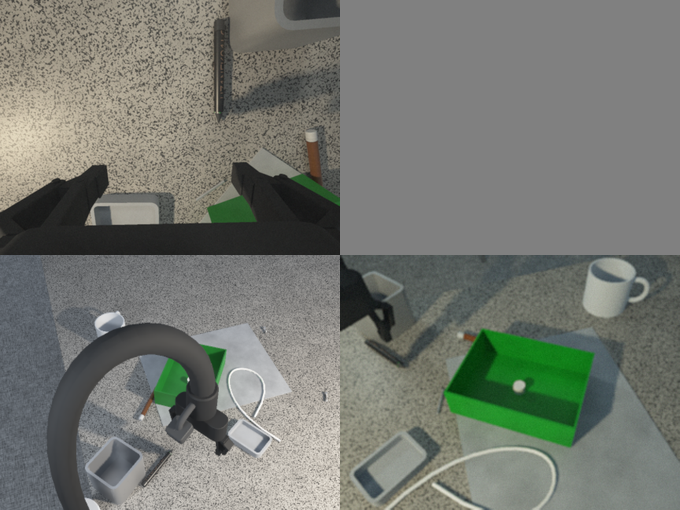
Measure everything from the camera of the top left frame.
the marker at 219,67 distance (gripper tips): 5.5 in
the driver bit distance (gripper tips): 5.8 in
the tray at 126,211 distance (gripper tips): 6.8 in
